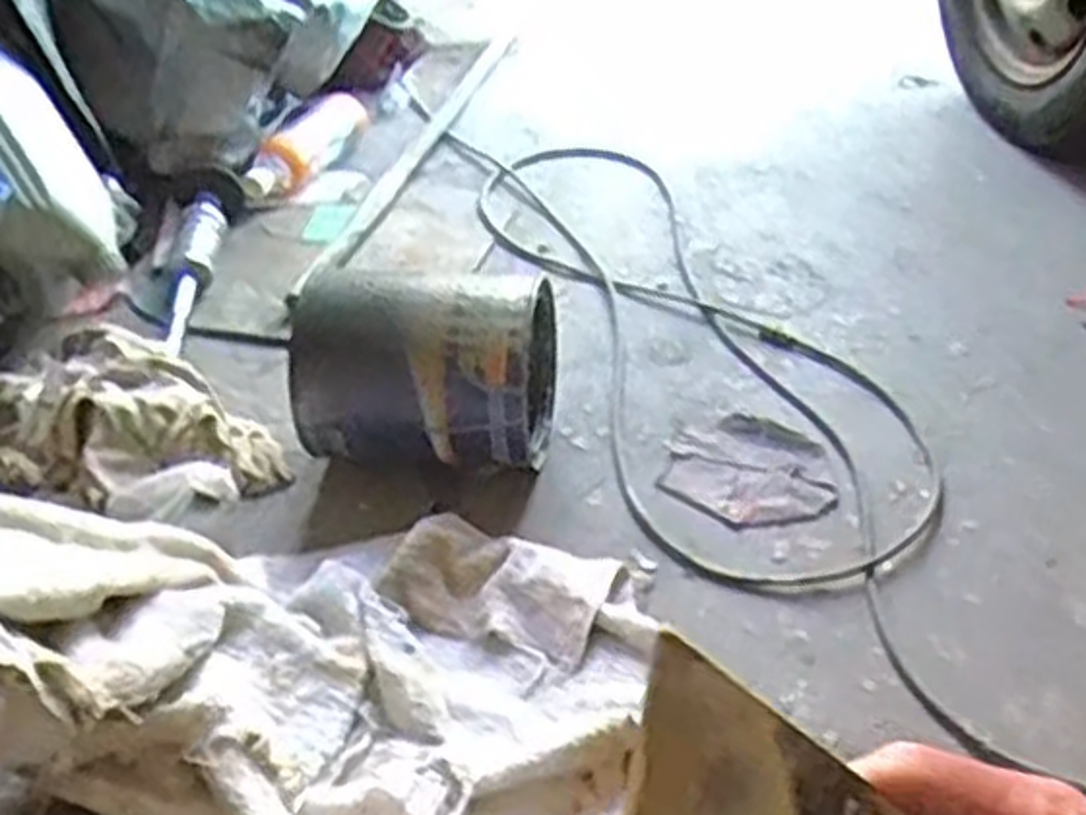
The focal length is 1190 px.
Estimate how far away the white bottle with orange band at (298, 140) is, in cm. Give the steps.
Edge pixels: (246, 193), (362, 102)
Actual size ≈ 18.0 cm
Size in pixels = √((362 - 246)² + (193 - 102)²) = 147 px
Depth = focal length · actual size / size in pixels = 1190 · 18.0 / 147 = 145.7 cm
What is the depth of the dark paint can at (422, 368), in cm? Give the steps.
Edge pixels: (289, 364), (558, 364)
Actual size ≈ 23.1 cm
Size in pixels = 558 - 289 = 269 px
Depth = focal length · actual size / size in pixels = 1190 · 23.1 / 269 = 102.2 cm
